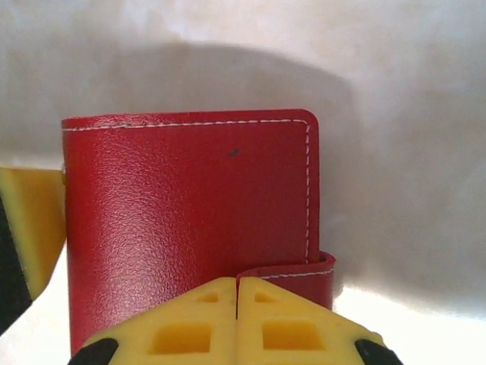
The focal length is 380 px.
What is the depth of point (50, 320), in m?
0.176
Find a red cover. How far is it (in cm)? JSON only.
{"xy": [185, 199], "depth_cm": 9.7}
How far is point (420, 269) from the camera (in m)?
0.112
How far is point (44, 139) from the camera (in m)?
0.166
